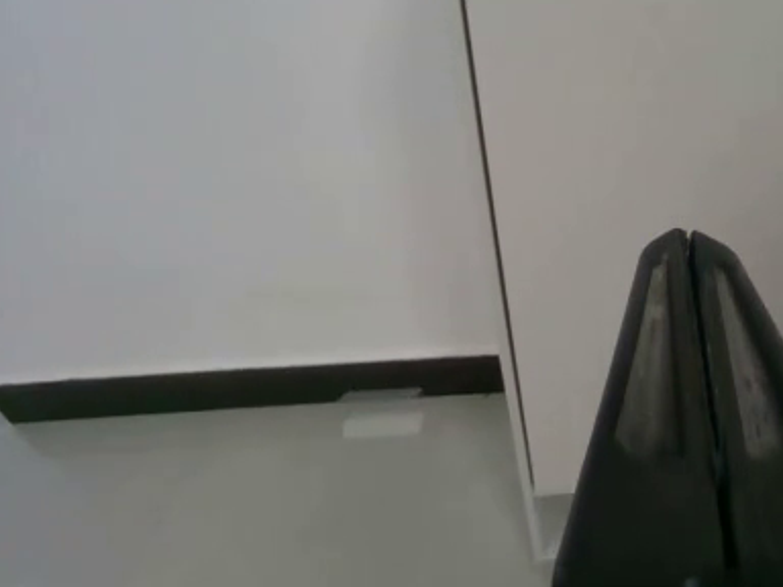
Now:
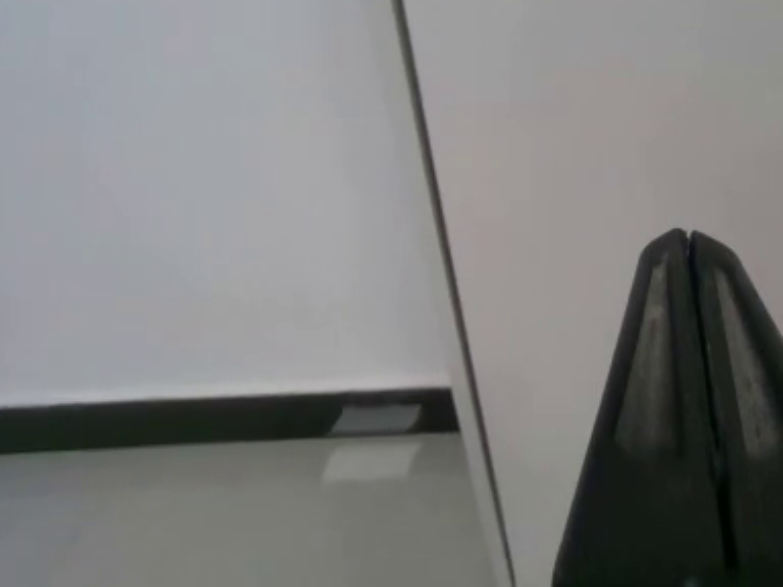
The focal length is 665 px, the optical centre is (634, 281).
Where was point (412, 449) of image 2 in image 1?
[421, 411]
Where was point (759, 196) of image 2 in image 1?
[675, 202]
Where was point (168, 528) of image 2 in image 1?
[229, 475]
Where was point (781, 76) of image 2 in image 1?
[682, 129]
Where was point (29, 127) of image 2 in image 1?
[137, 155]
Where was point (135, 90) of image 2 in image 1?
[220, 126]
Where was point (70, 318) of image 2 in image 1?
[150, 305]
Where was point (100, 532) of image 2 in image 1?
[175, 479]
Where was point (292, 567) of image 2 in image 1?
[333, 501]
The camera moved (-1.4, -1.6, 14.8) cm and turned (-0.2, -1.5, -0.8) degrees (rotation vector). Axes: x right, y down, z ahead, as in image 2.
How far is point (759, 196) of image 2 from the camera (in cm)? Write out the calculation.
In image 1: (675, 202)
Lens distortion: small
Without the rotation = (675, 202) rotated by (0.2, 1.5, 0.8) degrees = (694, 200)
Parallax in x = 694 - 759 = -65 px
Pixels from centre = 694 - 634 = 60 px
Depth = (focal length * move right - pixels from centre * move ahead) / parallax = (665 * (-1.4) - 60 * 14.8) / (-65) = (-931 - 888) / (-65) = -1819 / (-65) = 28.0 cm
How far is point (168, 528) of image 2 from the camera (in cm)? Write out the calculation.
In image 1: (229, 475)
Lens distortion: too large to triangulate
Depth by eye ~ 57.0 cm
